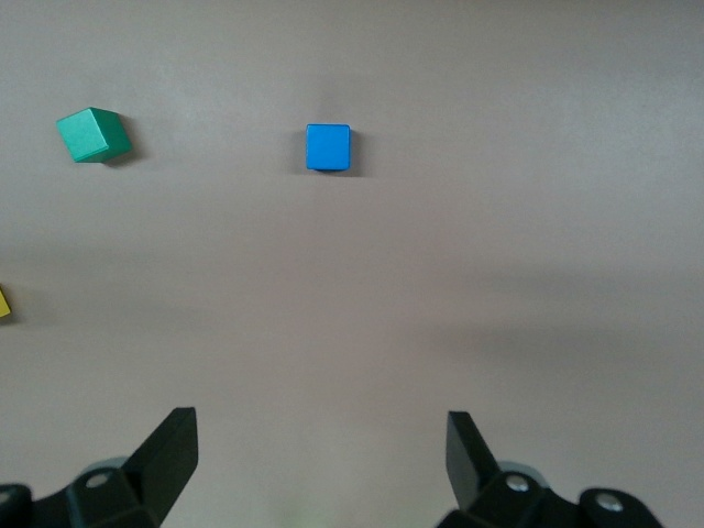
Work out how far pixel (x=602, y=474) is from the camera's viewpoint.
Answer:
24.1 inches
Say whether pixel (x=122, y=427) is located less than 50 inches from the camera that shot this. (Y/N)
Answer:
Y
Pixel (x=370, y=461) farther than pixel (x=352, y=111) by?
Answer:
4.1 inches
distance from pixel (x=514, y=451) to pixel (x=275, y=79)?
Answer:
23.6 inches
So how far is pixel (x=370, y=461) from pixel (x=122, y=427)?
Answer:
14.7 inches
Would pixel (x=514, y=451) be farther from the viewpoint than pixel (x=636, y=135)? (Y/N)
Answer:
Y
